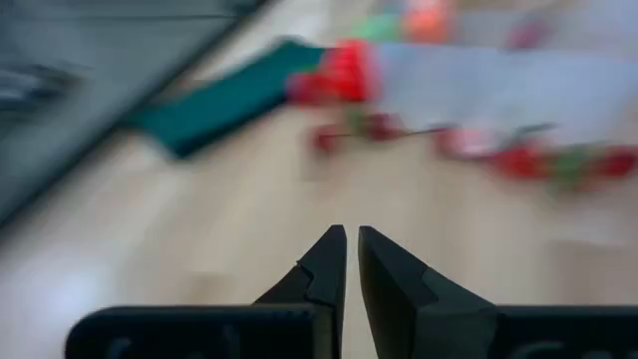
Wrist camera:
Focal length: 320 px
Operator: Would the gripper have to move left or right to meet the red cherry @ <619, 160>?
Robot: Right.
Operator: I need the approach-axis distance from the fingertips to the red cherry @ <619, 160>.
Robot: 0.098 metres.
